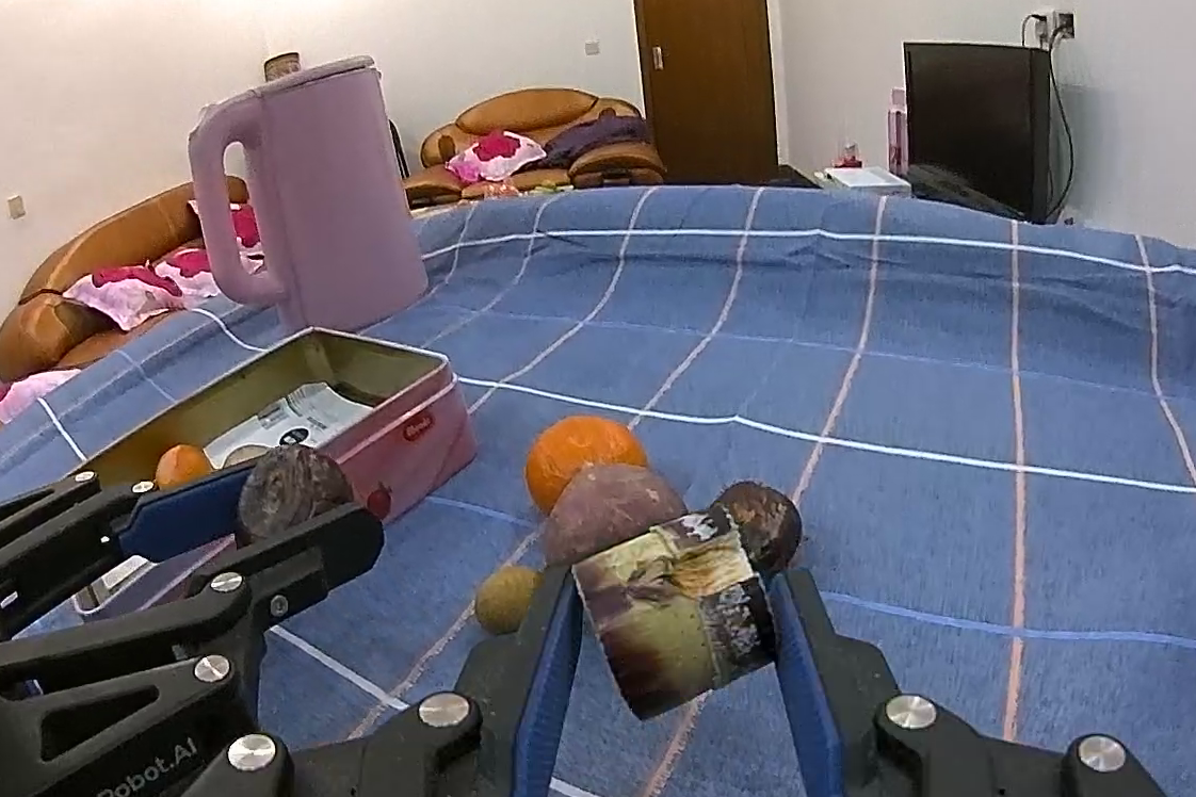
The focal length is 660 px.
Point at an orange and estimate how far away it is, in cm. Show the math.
Position in the image: (583, 439)
Edge pixels: (525, 481), (629, 430)
Size in the image = √((629 − 525)² + (481 − 430)²) = 116 px
True size ≈ 4.4 cm
Depth = focal length × true size ÷ size in the image = 660 × 4.4 ÷ 116 = 25.0 cm
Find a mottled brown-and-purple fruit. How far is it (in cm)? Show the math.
Position in the image: (612, 502)
Edge pixels: (545, 530), (663, 478)
Size in the image = √((663 − 545)² + (530 − 478)²) = 129 px
True size ≈ 3.9 cm
Depth = focal length × true size ÷ size in the image = 660 × 3.9 ÷ 129 = 20.0 cm
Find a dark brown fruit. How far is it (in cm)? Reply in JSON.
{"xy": [292, 483], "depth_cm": 14.8}
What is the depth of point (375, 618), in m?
0.213
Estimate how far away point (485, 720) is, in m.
0.076
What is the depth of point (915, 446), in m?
0.274
